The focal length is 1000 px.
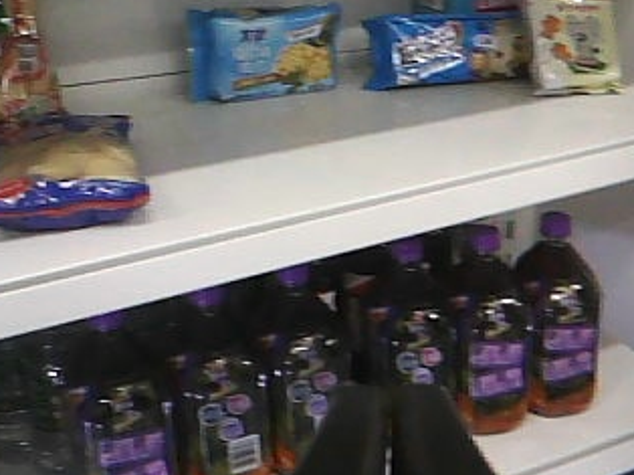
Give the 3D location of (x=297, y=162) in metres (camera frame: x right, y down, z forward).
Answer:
(-0.017, -0.062, 0.831)

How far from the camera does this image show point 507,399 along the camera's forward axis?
965 millimetres

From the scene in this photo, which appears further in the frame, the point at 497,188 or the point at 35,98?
the point at 35,98

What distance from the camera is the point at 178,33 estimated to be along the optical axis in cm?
102.1

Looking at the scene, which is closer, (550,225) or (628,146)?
(628,146)

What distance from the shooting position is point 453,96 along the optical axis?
0.99 meters

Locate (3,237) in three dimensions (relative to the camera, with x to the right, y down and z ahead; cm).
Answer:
(-21.7, 0.0, 71.4)

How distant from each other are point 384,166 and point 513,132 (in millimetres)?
144

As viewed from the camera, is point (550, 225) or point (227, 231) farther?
point (550, 225)

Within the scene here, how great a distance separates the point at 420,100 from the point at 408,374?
0.27 metres

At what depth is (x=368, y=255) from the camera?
94.0 centimetres

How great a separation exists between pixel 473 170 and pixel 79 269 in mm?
322

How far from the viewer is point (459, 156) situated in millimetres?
836

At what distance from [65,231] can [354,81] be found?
42.6cm

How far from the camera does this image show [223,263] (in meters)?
0.70

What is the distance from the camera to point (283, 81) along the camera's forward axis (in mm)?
1001

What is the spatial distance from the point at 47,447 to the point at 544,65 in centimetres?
58.7

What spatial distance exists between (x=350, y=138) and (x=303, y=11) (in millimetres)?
167

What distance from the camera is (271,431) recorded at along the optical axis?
2.982 ft

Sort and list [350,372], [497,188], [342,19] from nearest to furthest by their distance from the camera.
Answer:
1. [497,188]
2. [350,372]
3. [342,19]

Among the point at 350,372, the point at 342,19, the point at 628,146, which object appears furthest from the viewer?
the point at 342,19

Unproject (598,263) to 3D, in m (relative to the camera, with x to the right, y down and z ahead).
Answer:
(0.409, 0.039, 1.436)

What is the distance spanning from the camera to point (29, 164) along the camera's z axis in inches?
29.30
